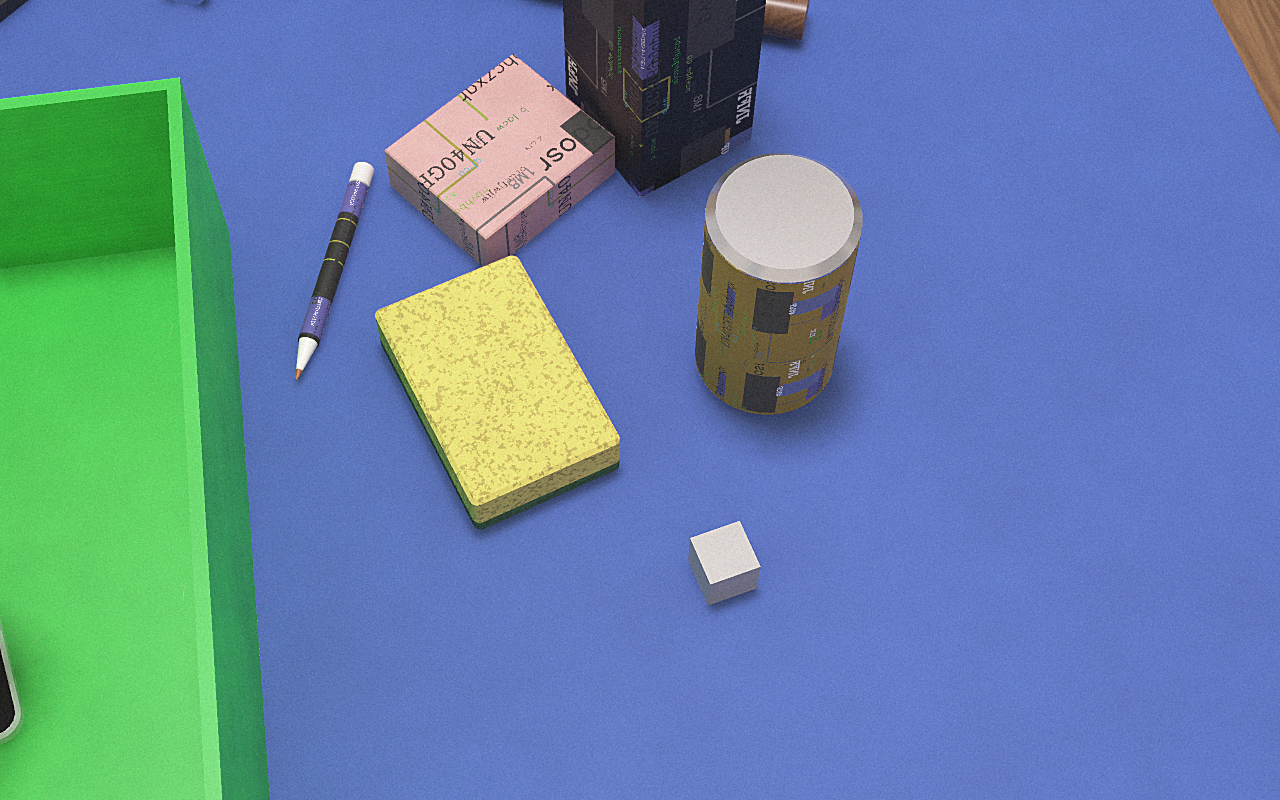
Operator: Work out how far the can near (775, 281) is from the cube near (723, 563). Answer in centimetres.
Robot: 12.8 cm
Operator: Estimate the camera's range to the can near (775, 281). Answer in centimetres.
Robot: 76.0 cm
Operator: Give the depth of the pen near (333, 263) relative to the camera. Answer in centimetres.
Robot: 89.0 cm
Operator: Could you estimate how far the cube near (723, 563) is from the camera? Answer in centimetres.
Robot: 80.2 cm
Operator: the depth at the sponge near (498, 391)? Answer in centimetres.
Robot: 83.7 cm
Operator: What's the 3D distance the surface at (181, 210) to the pen near (333, 263)? Answer in centimetres.
Robot: 12.7 cm
